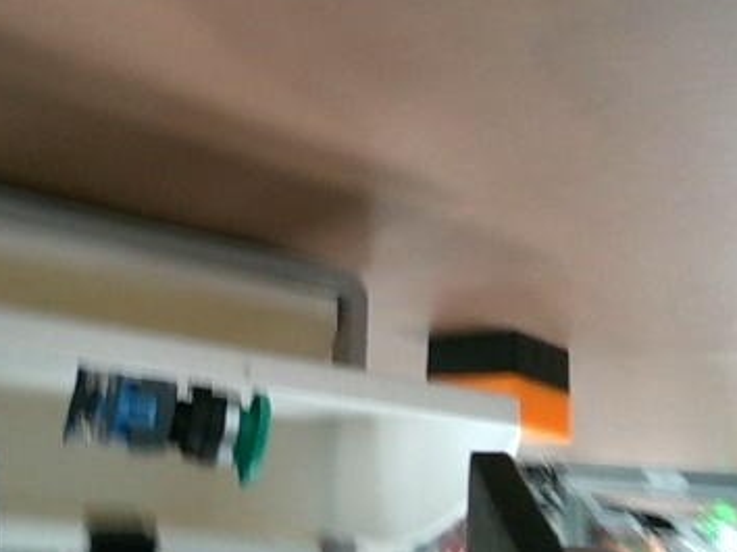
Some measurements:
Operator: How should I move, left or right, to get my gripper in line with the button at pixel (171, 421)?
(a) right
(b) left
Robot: b
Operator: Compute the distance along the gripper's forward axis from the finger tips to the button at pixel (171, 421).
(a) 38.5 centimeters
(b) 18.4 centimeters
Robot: b
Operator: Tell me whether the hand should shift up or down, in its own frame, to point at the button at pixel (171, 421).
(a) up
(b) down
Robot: b
